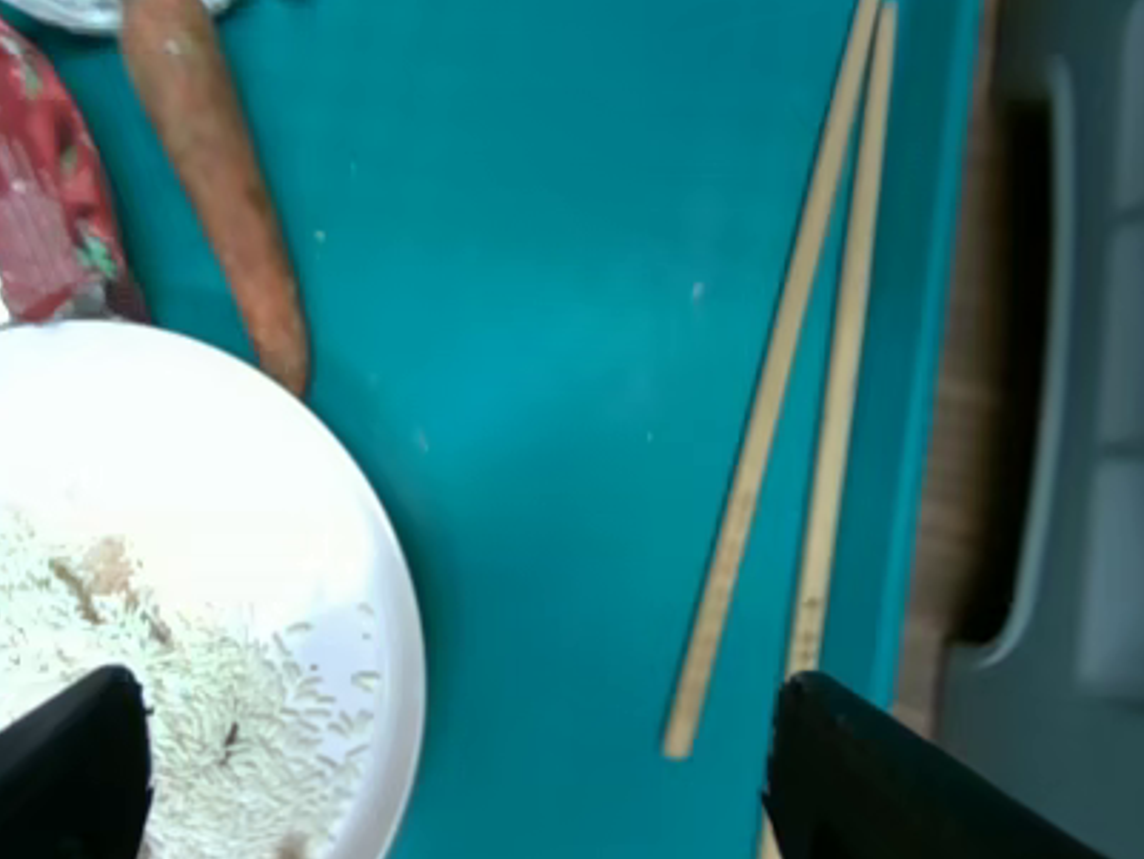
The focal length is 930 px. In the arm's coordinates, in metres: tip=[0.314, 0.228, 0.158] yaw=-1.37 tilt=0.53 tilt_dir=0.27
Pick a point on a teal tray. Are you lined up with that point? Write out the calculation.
Teal tray: at (537, 81)
Going straight down, the gripper lands at: (483, 564)
Error right in the image ~ 0.016 m
Error up in the image ~ 0.139 m
Image right, in the arm's axes = (cos(yaw), sin(yaw)) = (cos(-1.37), sin(-1.37)) = (0.199, -0.980)
Image up, in the arm's axes = (-sin(yaw), cos(yaw)) = (0.980, 0.199)
Move = error right * image right + error up * image up = 0.016 * (0.199, -0.980) + 0.139 * (0.980, 0.199) = (0.139, 0.012) m
Goal = tip + move = (0.314, 0.228) + (0.139, 0.012) = (0.453, 0.240) m
Length of the move = sqrt(0.139**2 + 0.012**2) = 0.140 m
Lined up (within 0.02 m)? 0.140 >= 0.02, so no
